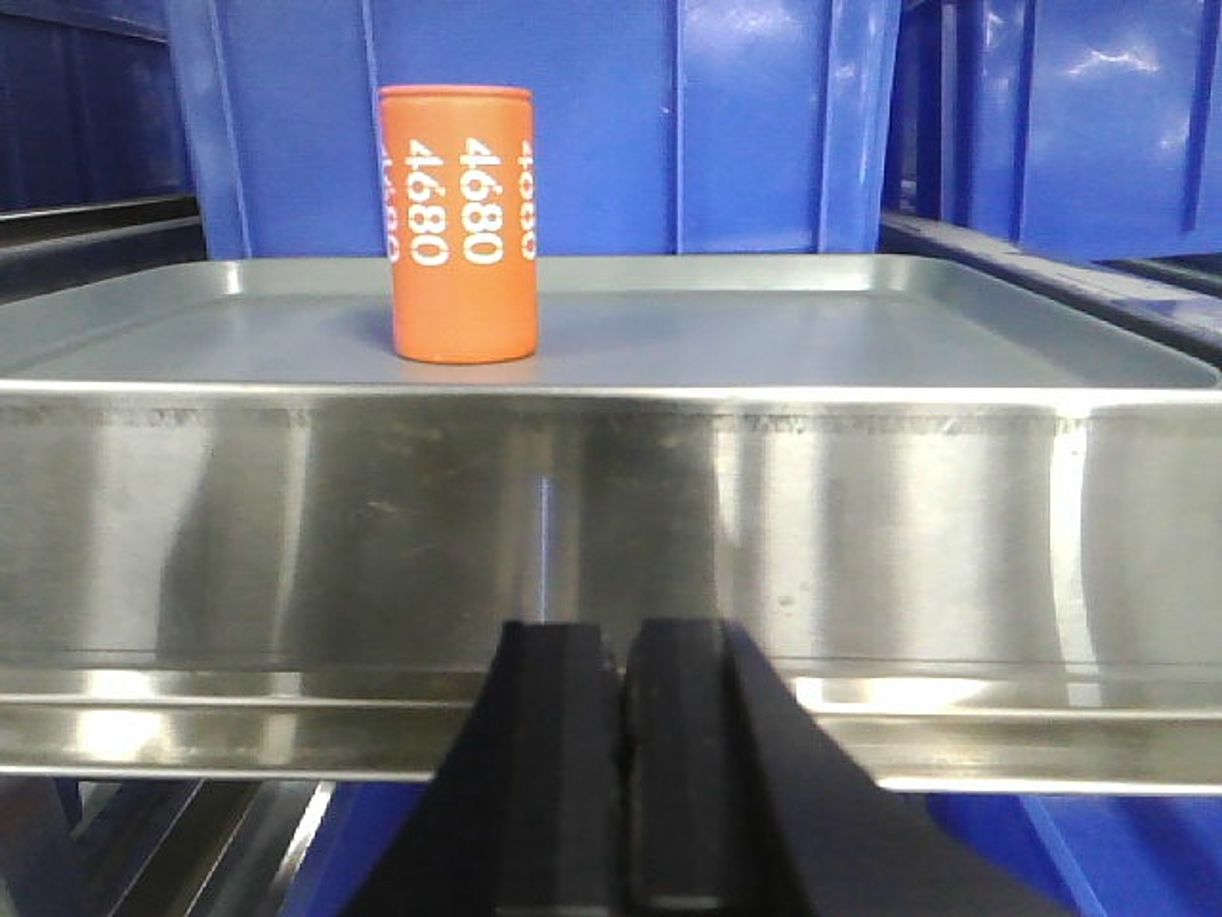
The width across the orange capacitor at pixel (461, 218) works out to 4.4 centimeters.
Looking through the camera, the orange capacitor at pixel (461, 218) is about 27.6 centimeters away.
Taking its longest dimension, the orange capacitor at pixel (461, 218) measures about 8.0 centimeters.
Looking through the camera, the shallow steel bench at pixel (764, 518) is about 19.2 centimeters away.
